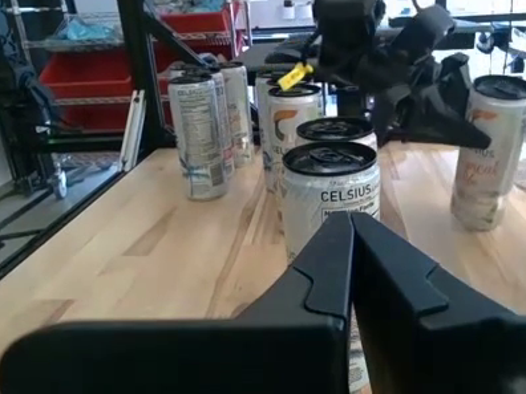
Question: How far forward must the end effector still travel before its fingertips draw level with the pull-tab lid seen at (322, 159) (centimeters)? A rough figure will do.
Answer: 12 cm

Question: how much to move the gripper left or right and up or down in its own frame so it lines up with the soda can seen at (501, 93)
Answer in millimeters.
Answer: right by 160 mm / down by 28 mm

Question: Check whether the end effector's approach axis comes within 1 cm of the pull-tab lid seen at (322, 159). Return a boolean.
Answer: false

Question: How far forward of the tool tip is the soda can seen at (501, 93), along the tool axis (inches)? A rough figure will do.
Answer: 12 in

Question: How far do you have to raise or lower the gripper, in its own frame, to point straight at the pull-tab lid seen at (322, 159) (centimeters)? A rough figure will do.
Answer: down by 3 cm

